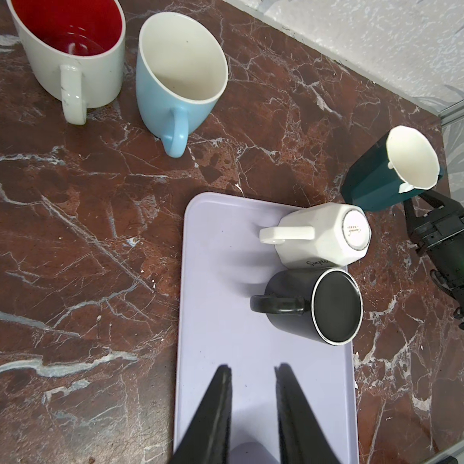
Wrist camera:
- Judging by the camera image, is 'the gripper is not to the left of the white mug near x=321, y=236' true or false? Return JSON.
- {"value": "false"}
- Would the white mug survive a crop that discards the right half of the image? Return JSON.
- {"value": "no"}
